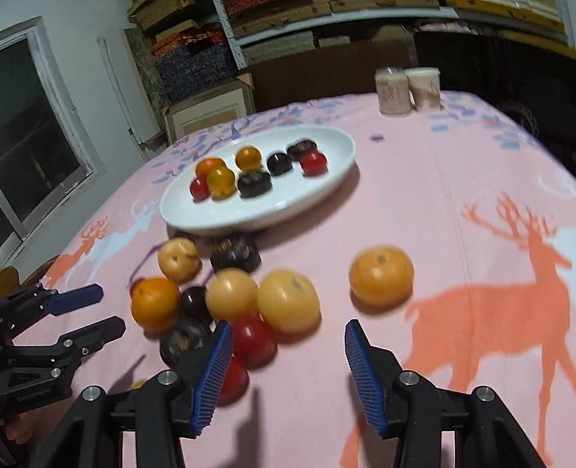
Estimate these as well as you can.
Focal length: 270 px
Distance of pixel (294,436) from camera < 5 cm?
no
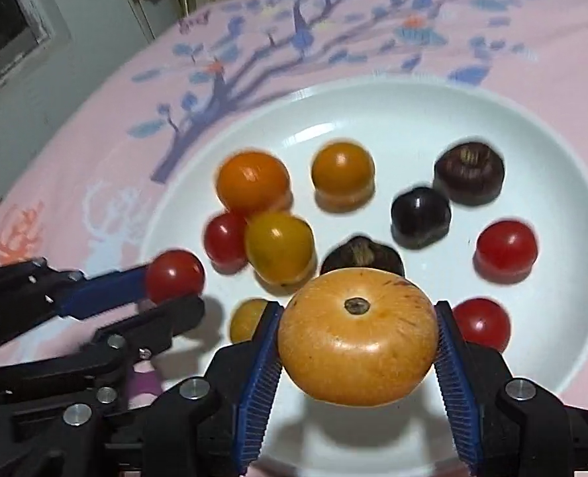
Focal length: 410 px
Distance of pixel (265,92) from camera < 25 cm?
no
